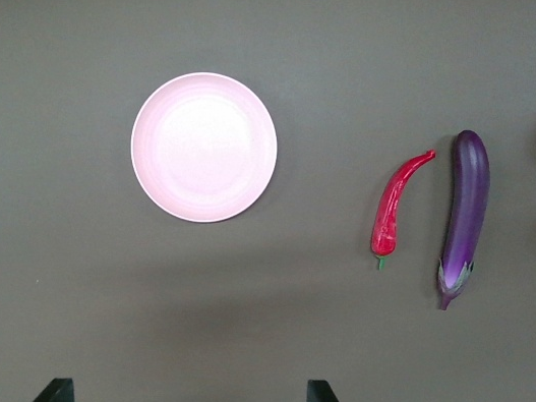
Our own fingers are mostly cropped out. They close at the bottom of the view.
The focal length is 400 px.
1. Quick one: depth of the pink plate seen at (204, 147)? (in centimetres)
54.8
